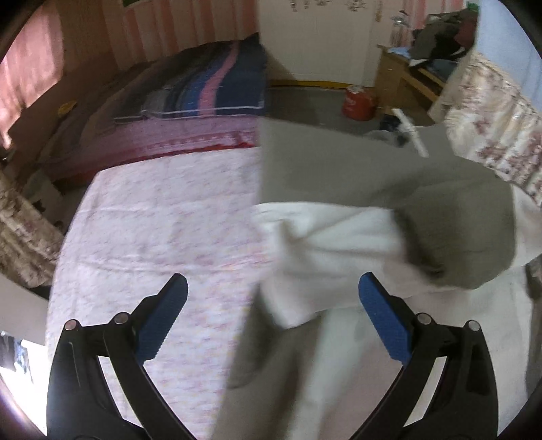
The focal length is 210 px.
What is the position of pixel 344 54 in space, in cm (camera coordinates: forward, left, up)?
(167.6, -80.0, 178.2)

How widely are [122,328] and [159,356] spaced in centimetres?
14.5

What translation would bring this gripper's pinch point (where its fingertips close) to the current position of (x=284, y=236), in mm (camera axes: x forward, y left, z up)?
(49, -11, 18)

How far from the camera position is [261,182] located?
19.3 cm

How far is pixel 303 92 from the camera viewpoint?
195.9cm

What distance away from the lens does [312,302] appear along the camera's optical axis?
150 mm

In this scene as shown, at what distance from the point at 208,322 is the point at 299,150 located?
0.621 feet

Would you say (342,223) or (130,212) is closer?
(342,223)

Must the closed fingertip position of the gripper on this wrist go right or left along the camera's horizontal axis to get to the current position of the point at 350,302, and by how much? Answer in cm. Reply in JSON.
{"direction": "right", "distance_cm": 6.6}

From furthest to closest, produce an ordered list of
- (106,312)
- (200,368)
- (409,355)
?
1. (106,312)
2. (200,368)
3. (409,355)

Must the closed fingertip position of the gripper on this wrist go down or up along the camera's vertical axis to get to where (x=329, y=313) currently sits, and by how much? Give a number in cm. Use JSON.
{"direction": "down", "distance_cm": 5.0}

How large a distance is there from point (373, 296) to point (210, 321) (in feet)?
0.488

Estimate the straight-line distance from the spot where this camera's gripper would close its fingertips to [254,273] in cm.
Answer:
7.2

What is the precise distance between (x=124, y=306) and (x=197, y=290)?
9.5 cm

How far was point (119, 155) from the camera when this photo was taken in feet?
3.484

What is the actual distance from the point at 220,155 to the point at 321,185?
0.560 feet

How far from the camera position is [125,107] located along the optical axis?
914mm

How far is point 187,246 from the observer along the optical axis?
21.4 cm

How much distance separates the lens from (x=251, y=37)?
1.846 meters

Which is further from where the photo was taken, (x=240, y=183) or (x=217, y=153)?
(x=217, y=153)

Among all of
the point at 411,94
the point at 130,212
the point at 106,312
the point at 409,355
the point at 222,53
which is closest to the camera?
the point at 409,355

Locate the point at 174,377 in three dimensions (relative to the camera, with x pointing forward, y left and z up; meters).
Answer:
(0.138, 0.091, -0.152)

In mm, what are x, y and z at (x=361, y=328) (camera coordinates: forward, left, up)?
(153, -80, -99)

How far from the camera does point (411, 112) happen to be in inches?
49.44

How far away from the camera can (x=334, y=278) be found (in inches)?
6.48
